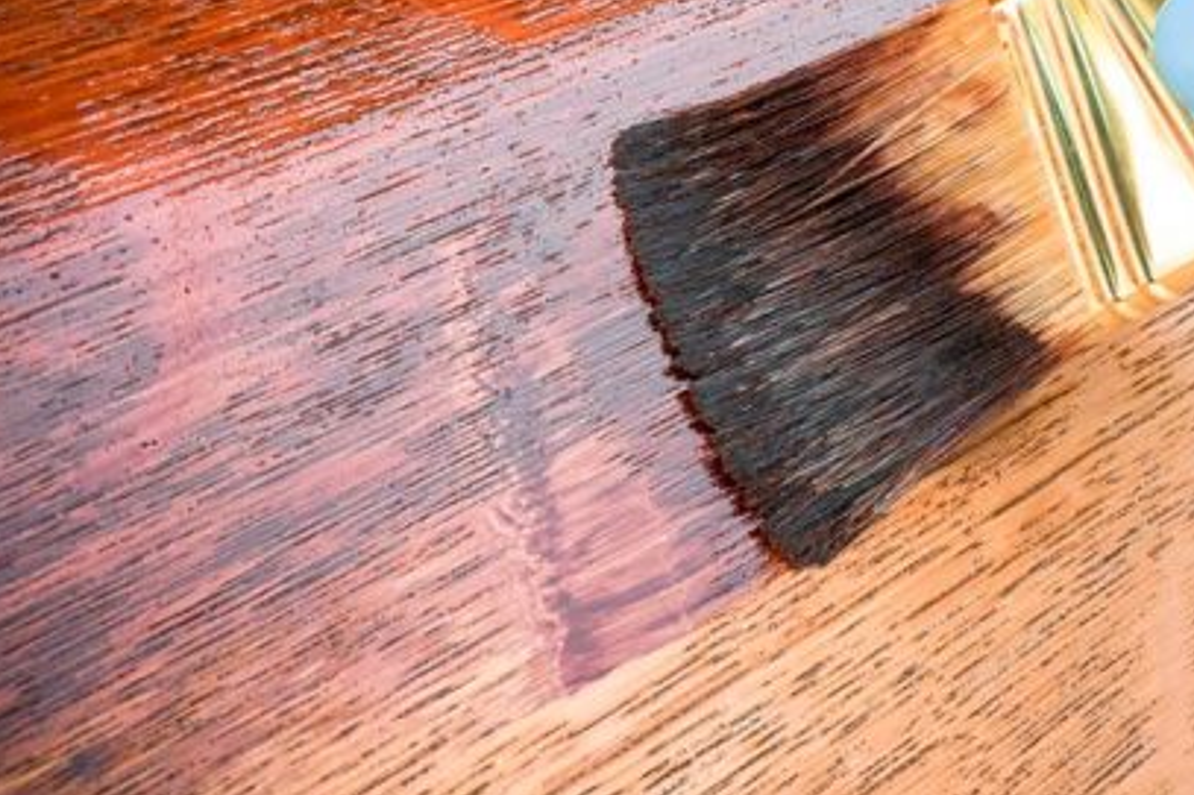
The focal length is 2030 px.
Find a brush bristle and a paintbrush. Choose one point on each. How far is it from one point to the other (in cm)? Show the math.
Brush bristle: pixel (849, 271), depth: about 27.6 cm
Paintbrush: pixel (1072, 127), depth: about 27.8 cm
Gap in the image plane: about 3.6 cm
Depth gap = 27.8 - 27.6 = 0.2 cm
Total distance = sqrt(gap in the image plane^2 + depth gap^2) = sqrt(3.6^2 + 0.2^2) = 3.6 cm
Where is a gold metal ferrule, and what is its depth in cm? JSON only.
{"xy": [1125, 112], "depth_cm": 27.8}
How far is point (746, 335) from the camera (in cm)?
26.9
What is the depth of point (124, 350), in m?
0.252
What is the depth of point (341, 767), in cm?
24.3
